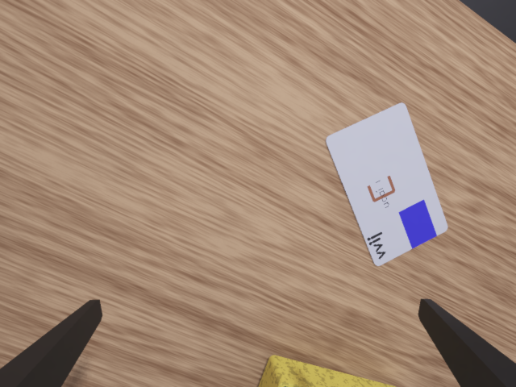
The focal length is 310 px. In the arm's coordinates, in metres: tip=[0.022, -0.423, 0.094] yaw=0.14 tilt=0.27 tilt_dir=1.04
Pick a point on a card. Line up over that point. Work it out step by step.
Card: pixel (387, 183)
Where the gripper would land: (237, 250)
Error right in the image ≈ 0.090 m
Error up in the image ≈ 0.037 m
Image right, in the arm's axes = (cos(yaw), sin(yaw)) = (cos(0.14), sin(0.14)) = (0.990, 0.140)
Image up, in the arm's axes = (-sin(yaw), cos(yaw)) = (-0.140, 0.990)
Move = error right · image right + error up · image up = 0.090 · (0.990, 0.140) + 0.037 · (-0.140, 0.990) = (0.084, 0.049) m
Goal = tip + move = (0.022, -0.423) + (0.084, 0.049) = (0.106, -0.374) m
Distance to move = √(0.084² + 0.049²) = 0.097 m
Lined up before the move (within 0.02 m)? 0.097 ≥ 0.02, so no
